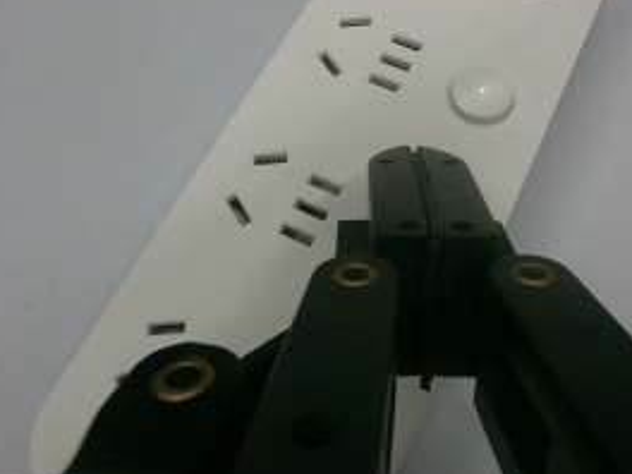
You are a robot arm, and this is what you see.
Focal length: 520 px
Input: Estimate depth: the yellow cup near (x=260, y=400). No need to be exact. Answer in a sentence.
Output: I can't find the yellow cup in this picture.
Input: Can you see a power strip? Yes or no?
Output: yes
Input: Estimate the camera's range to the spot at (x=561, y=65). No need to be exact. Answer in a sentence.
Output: Looking through the camera, the spot at (x=561, y=65) is about 118 mm away.
